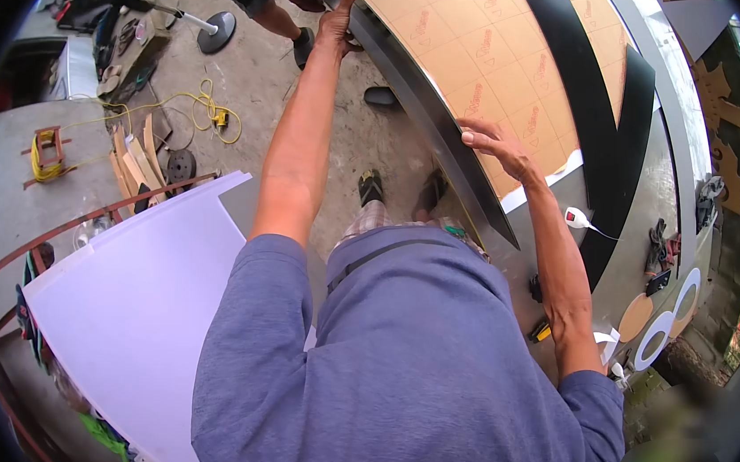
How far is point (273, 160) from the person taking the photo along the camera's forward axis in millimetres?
289

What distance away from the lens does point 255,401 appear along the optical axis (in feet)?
0.454

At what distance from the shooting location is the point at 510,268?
592 millimetres

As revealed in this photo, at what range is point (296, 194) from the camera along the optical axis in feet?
0.901

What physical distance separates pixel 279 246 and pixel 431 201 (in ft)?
3.633

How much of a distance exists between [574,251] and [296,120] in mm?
419

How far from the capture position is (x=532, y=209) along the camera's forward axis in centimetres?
37.2

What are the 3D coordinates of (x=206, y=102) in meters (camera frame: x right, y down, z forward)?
(-0.891, -0.703, 1.160)

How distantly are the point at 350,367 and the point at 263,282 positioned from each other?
9.5 cm

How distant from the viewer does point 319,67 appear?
0.333 m

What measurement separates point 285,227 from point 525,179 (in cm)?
34.8

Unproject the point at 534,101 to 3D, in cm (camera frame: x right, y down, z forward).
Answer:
(35.4, -28.7, 46.3)

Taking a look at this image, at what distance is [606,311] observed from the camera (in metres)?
0.608

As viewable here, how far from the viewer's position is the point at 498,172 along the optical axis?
20.69 inches

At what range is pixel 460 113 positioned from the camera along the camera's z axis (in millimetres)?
491

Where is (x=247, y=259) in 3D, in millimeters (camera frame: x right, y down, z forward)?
(-107, 24, 220)

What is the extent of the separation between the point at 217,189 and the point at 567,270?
1203mm
